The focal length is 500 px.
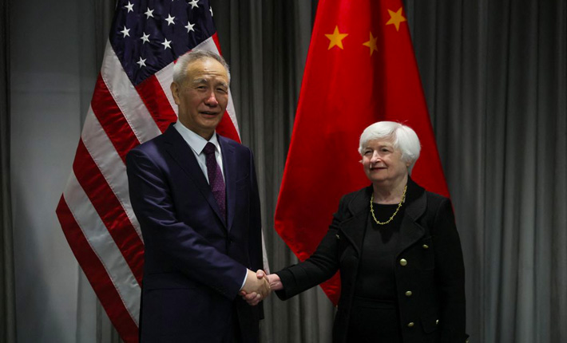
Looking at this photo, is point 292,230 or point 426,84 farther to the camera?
point 426,84

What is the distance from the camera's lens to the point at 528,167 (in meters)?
3.15

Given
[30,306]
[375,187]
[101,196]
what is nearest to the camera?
[375,187]

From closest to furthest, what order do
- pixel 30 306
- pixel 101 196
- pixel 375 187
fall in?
pixel 375 187, pixel 101 196, pixel 30 306

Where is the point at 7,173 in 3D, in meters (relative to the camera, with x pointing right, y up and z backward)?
(-1.60, -0.01, -2.91)

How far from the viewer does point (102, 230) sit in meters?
2.53

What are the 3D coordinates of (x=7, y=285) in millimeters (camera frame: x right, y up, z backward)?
(-1595, -663, -2902)

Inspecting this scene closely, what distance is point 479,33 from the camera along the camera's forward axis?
10.3ft

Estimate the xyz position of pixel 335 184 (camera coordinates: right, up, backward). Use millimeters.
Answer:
(272, -70, -2652)

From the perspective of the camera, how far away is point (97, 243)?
253cm

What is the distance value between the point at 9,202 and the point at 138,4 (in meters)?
1.39

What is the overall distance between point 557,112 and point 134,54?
250 cm

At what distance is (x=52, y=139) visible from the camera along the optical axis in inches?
124

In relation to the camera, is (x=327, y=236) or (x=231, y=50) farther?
(x=231, y=50)

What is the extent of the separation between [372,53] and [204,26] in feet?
2.90

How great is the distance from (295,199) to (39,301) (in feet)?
5.84

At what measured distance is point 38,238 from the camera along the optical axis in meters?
3.13

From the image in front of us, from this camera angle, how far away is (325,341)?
3285mm

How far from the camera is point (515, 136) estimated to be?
321cm

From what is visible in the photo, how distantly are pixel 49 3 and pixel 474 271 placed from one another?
10.4ft

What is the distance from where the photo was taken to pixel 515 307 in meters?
3.18

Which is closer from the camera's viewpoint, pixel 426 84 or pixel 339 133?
pixel 339 133

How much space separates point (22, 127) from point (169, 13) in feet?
4.28
